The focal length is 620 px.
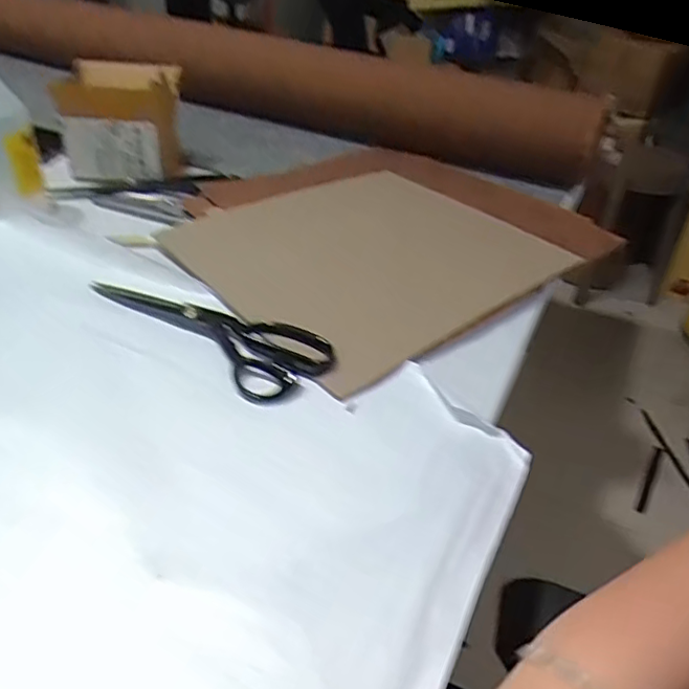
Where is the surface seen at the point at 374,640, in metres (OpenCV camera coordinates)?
(0.017, 0.166, 0.346)

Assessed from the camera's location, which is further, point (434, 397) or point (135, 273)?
point (135, 273)

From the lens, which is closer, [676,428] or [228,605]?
[228,605]

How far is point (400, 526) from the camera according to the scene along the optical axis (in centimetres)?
40.9

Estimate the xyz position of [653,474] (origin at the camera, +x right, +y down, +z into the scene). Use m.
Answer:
(0.696, 0.293, 1.384)

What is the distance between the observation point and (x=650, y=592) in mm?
312

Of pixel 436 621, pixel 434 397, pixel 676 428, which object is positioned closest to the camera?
pixel 436 621

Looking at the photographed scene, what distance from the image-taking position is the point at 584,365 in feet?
5.318

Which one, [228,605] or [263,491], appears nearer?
[228,605]

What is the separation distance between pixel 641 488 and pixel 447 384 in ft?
3.513

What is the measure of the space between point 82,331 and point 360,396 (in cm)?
26.0

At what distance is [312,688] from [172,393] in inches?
9.87

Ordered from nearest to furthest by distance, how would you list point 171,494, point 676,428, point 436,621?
point 436,621 → point 171,494 → point 676,428

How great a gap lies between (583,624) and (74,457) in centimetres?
33.8

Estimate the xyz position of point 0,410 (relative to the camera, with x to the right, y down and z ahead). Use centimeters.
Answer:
(-26.2, 5.1, 46.9)

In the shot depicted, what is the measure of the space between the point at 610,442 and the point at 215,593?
1.414m

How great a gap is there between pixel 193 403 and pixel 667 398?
1.476 metres

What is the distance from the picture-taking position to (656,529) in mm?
1305

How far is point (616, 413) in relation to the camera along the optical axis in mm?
1583

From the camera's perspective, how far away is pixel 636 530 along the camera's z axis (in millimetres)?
1310

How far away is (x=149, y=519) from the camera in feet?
1.301

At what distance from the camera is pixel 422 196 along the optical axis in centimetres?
81.5

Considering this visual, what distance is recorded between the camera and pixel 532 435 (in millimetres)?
1567
